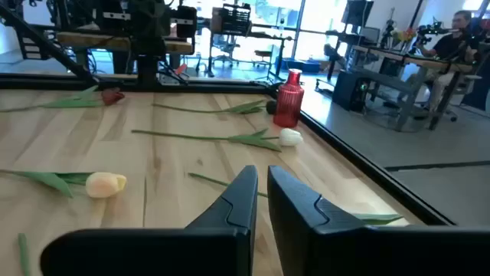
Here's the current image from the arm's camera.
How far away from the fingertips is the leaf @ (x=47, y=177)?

33.2 cm

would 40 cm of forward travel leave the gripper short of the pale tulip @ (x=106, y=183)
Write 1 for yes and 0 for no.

0

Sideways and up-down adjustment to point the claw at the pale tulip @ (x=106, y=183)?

17.5 cm left, then 10.1 cm down

